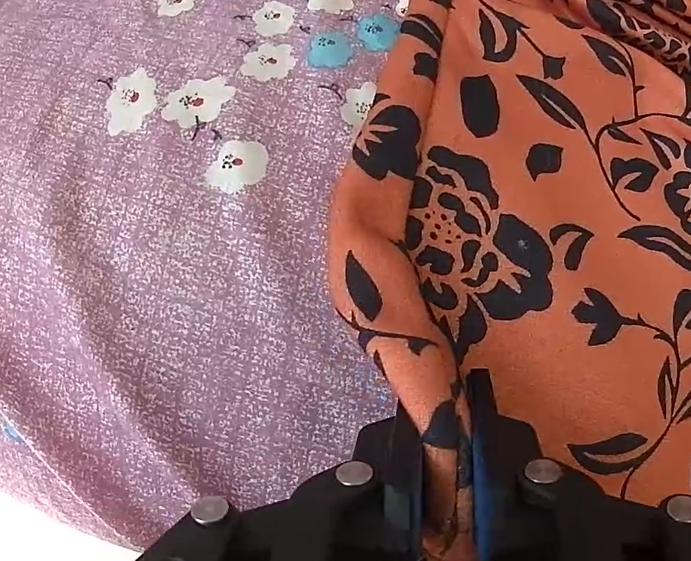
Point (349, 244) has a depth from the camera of 0.119m.
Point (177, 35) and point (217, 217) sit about 0.078m from each other.
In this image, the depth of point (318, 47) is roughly 0.150m.
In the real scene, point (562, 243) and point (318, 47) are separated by 0.109m, point to point.
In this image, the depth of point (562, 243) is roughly 0.141m.
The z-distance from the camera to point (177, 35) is 0.148m.
